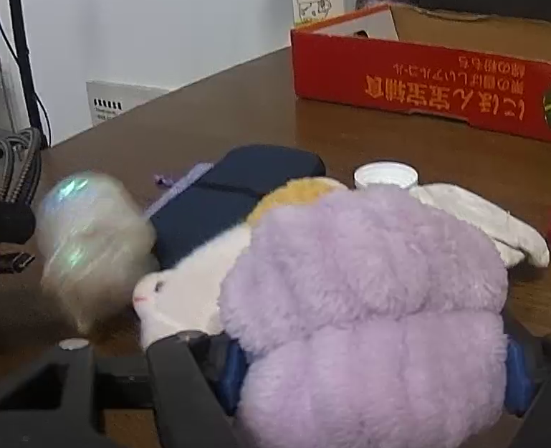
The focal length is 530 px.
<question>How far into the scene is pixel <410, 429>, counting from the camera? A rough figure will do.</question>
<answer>9 centimetres.</answer>
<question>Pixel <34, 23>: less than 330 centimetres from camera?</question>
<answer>Yes.</answer>
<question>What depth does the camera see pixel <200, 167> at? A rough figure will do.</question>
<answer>38 centimetres.</answer>
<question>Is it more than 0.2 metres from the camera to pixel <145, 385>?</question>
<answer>No.</answer>
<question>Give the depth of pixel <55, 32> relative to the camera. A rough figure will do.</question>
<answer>134 centimetres.</answer>
